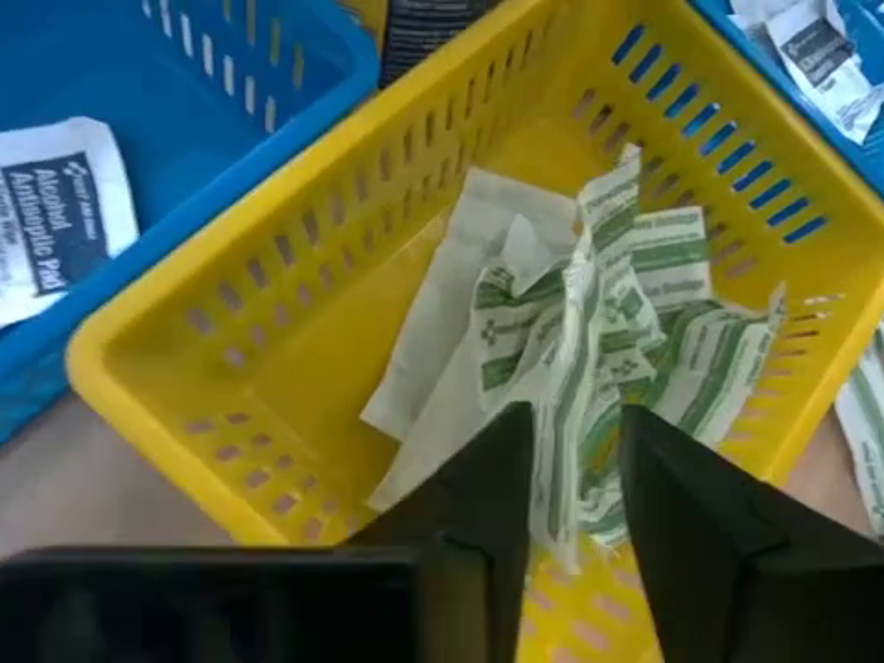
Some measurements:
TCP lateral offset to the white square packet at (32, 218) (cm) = left 12.7
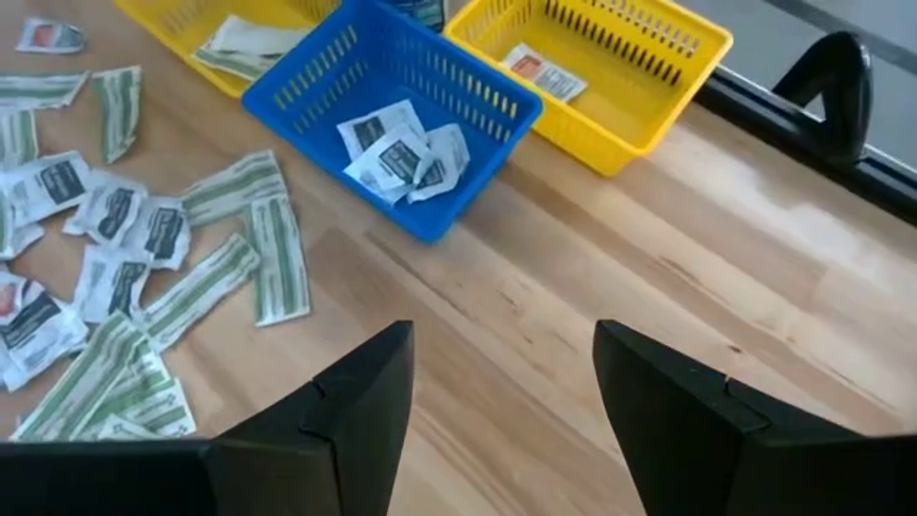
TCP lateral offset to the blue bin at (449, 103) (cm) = left 2.4
